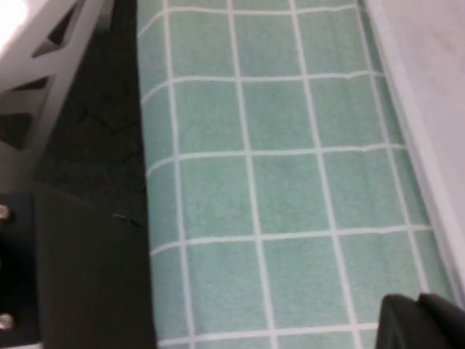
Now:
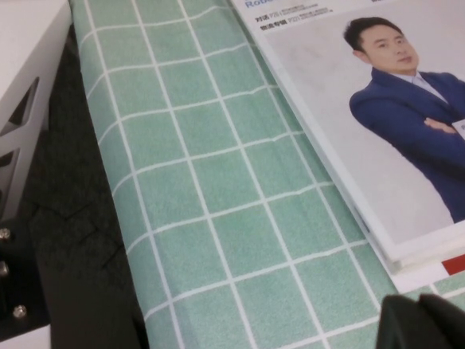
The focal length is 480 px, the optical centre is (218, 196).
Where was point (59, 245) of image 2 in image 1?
[101, 157]
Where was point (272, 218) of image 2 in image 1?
[339, 257]
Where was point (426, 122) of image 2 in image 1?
out of view
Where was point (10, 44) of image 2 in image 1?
out of view
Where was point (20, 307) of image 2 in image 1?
[5, 317]
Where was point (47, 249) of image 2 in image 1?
[89, 159]
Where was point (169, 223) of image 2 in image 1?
[207, 235]
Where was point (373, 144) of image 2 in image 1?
out of view
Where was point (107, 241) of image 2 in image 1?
hidden
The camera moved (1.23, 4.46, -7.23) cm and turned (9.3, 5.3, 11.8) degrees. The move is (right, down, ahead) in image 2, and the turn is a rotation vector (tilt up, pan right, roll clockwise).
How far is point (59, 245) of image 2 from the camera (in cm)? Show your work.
In image 1: (101, 157)
Lens distortion: small
With the camera's turn undone = (101, 157) rotated by (-9.3, -5.3, -11.8) degrees = (55, 265)
Parallax in y = 265 - 245 = 20 px
Pixels from centre = 265 - 196 = 69 px
Depth = (focal length * move down - pixels from centre * move ahead) / parallax = (480 * 4.46 - 69 * (-7.23)) / 20 = (2140.8 - (-498.87)) / 20 = 2639.67 / 20 = 132.0 cm
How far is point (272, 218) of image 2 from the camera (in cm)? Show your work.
In image 1: (339, 257)
Lens distortion: small
With the camera's turn undone = (339, 257) rotated by (-9.3, -5.3, -11.8) degrees = (314, 314)
Parallax in y = 314 - 218 = 96 px
Pixels from centre = 314 - 196 = 118 px
Depth = (focal length * move down - pixels from centre * move ahead) / parallax = (480 * 4.46 - 118 * (-7.23)) / 96 = (2140.8 - (-853.14)) / 96 = 2993.94 / 96 = 31.2 cm
